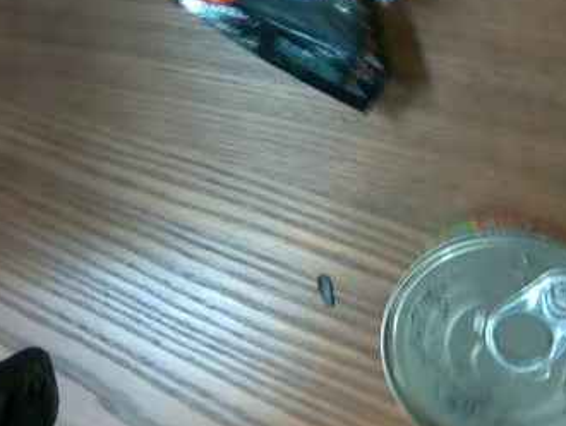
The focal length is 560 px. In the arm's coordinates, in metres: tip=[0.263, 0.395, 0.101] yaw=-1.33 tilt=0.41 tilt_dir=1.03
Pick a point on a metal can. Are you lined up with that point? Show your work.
Metal can: at (510, 311)
Spot straight below the gripper: (416, 227)
Gap right in the picture ≈ 0.033 m
Gap up in the picture ≈ -0.016 m
Picture right, in the arm's axes = (cos(yaw), sin(yaw)) = (cos(-1.33), sin(-1.33)) = (0.238, -0.971)
Picture up, in the arm's axes = (-sin(yaw), cos(yaw)) = (0.971, 0.238)
Move = gap right × picture right + gap up × picture up = 0.033 × (0.238, -0.971) + (-0.016) × (0.971, 0.238) = (-0.008, -0.036) m
Goal = tip + move = (0.263, 0.395) + (-0.008, -0.036) = (0.255, 0.359) m
Distance to move = √((-0.008)² + (-0.036)²) = 0.037 m
Lined up (within 0.02 m)? 0.037 ≥ 0.02, so no
